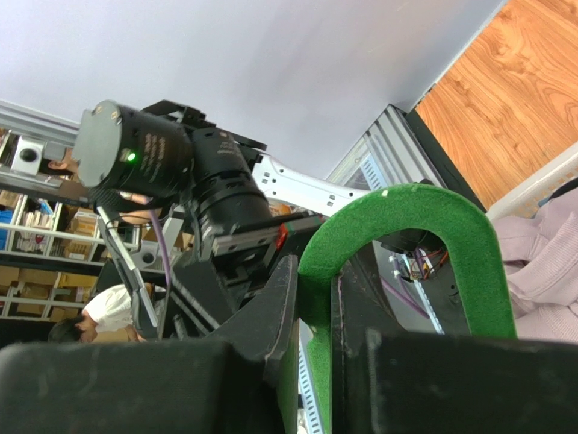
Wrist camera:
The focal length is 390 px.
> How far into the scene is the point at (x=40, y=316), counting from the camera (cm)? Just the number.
445.5
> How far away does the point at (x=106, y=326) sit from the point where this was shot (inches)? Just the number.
104.5
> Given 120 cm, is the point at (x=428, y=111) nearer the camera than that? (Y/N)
Y
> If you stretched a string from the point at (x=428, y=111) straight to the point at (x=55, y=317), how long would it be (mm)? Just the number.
4928
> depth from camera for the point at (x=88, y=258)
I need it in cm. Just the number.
411.5
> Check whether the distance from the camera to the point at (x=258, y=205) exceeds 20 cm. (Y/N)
Y
